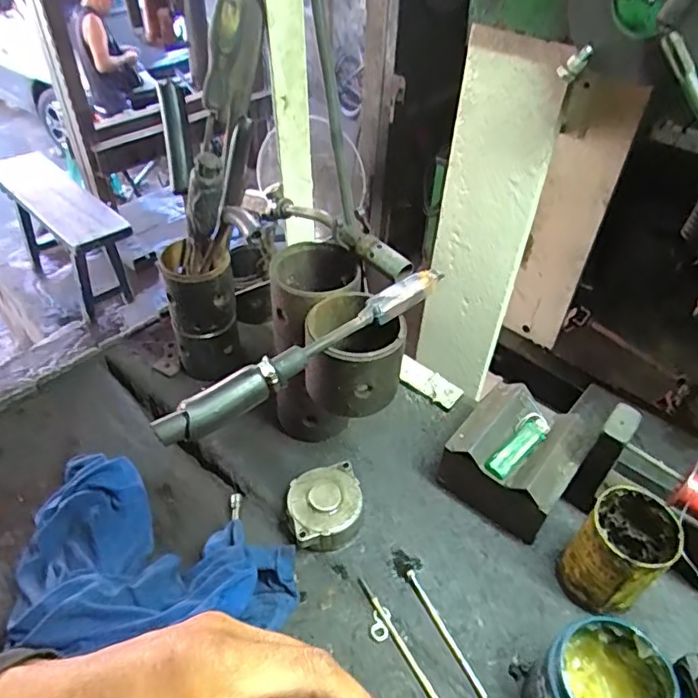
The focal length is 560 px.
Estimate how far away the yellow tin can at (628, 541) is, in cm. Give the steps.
Opposite edges: (660, 499), (584, 609)
Actual span ~ 12.6 cm
Span in pixels = sqrt((660 - 584)**2 + (609 - 499)**2) = 134 px
Depth = focal length * actual span / span in pixels = 560 * 12.6 / 134 = 52.7 cm
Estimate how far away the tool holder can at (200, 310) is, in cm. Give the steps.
Opposite edges: (184, 238), (218, 380)
Actual span ~ 18.2 cm
Span in pixels = sqrt((218 - 184)**2 + (380 - 238)**2) = 146 px
Depth = focal length * actual span / span in pixels = 560 * 18.2 / 146 = 69.8 cm
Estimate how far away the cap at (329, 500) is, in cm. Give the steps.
Opposite edges: (324, 466), (323, 552)
Actual span ~ 9.1 cm
Span in pixels = sqrt((324 - 323)**2 + (552 - 466)**2) = 86 px
Depth = focal length * actual span / span in pixels = 560 * 9.1 / 86 = 59.3 cm
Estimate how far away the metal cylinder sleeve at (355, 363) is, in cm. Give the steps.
Opposite edges: (355, 292), (355, 418)
Actual span ~ 11.6 cm
Span in pixels = 418 - 292 = 126 px
Depth = focal length * actual span / span in pixels = 560 * 11.6 / 126 = 51.6 cm
